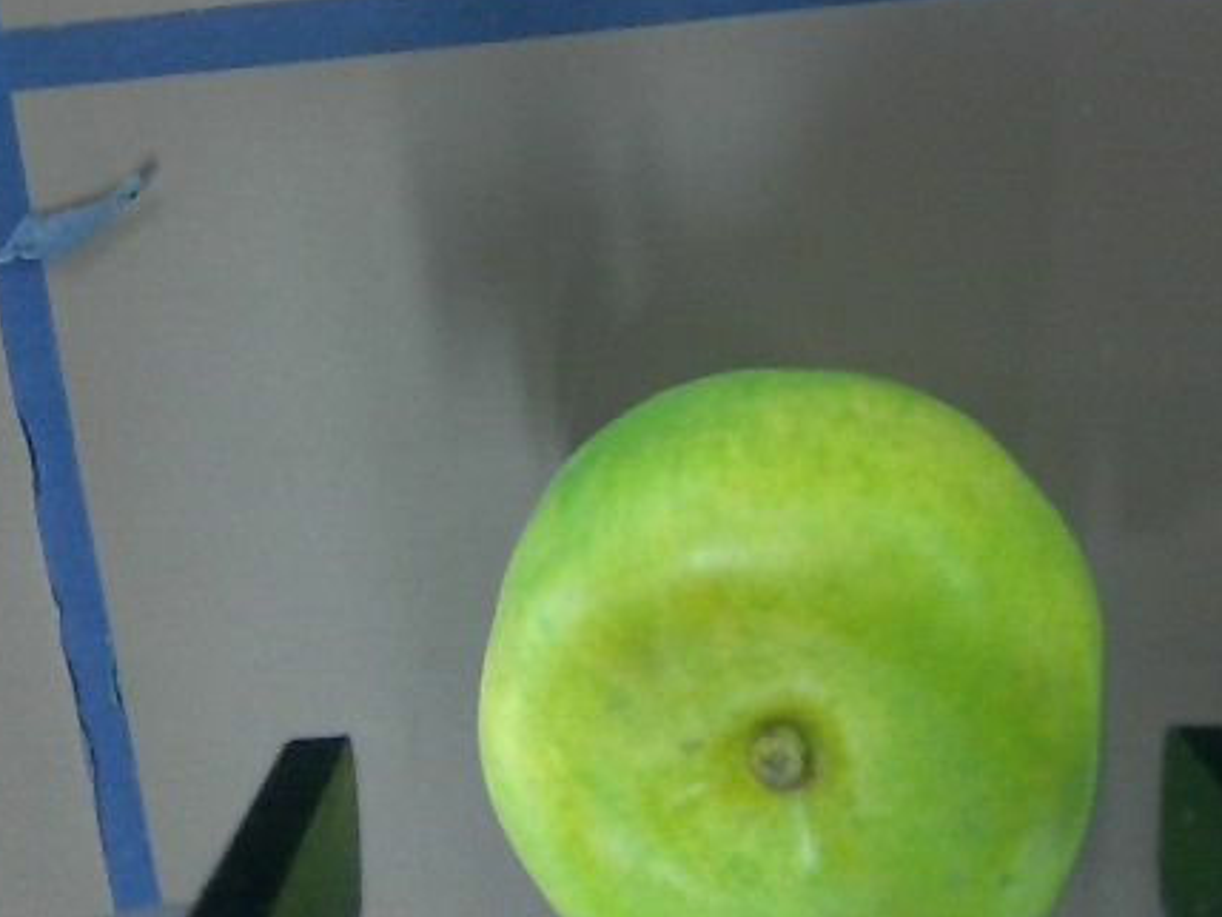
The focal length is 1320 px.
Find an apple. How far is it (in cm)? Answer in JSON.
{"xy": [790, 716], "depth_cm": 15.2}
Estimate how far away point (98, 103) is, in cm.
21.5
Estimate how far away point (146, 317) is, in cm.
22.1
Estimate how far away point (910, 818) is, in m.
0.150
